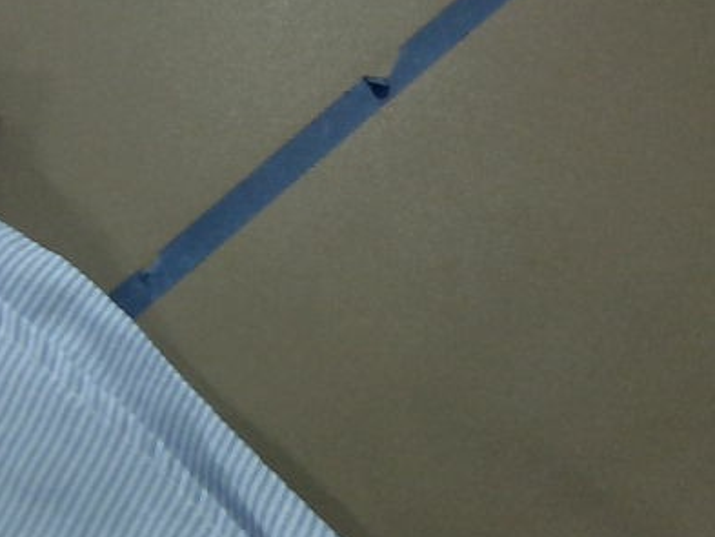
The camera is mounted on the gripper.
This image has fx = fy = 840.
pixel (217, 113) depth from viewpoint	8 in
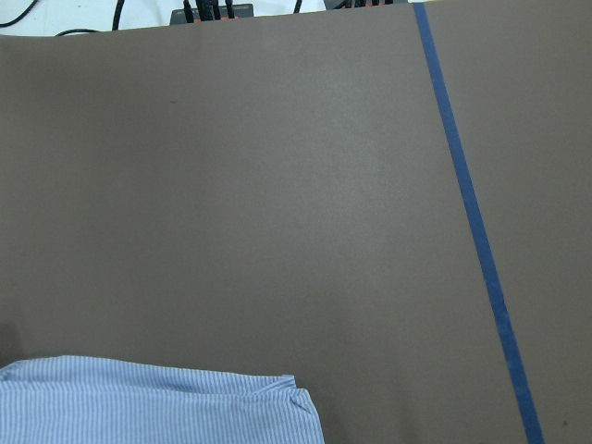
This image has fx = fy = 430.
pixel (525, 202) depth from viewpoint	12 in
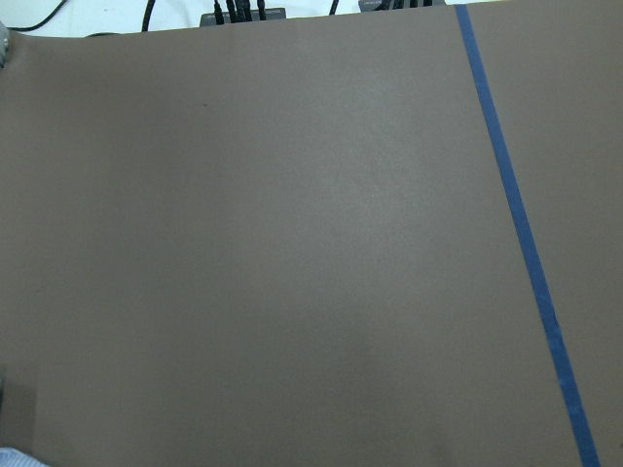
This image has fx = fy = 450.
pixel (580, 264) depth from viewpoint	12 in
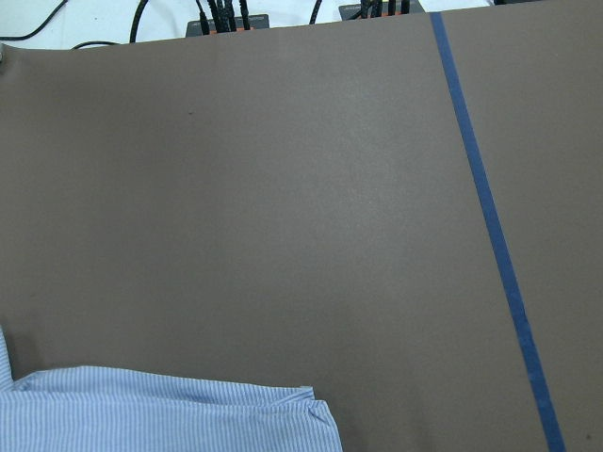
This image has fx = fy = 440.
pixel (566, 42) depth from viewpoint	15 in
